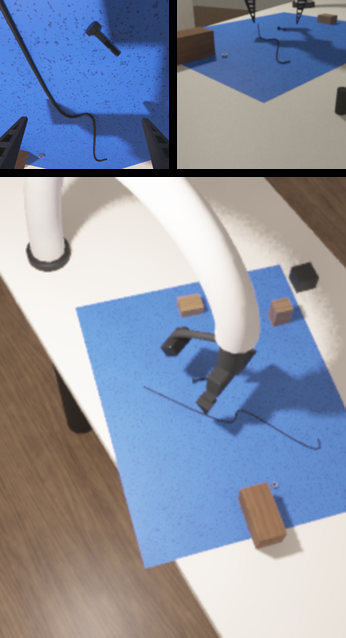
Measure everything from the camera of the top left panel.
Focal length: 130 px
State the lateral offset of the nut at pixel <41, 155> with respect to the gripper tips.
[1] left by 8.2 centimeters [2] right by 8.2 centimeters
[1] left by 8.2 centimeters
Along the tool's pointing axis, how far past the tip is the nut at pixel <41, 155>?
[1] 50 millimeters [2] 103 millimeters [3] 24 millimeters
[3] 24 millimeters
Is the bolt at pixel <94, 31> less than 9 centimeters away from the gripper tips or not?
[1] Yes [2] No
[1] Yes
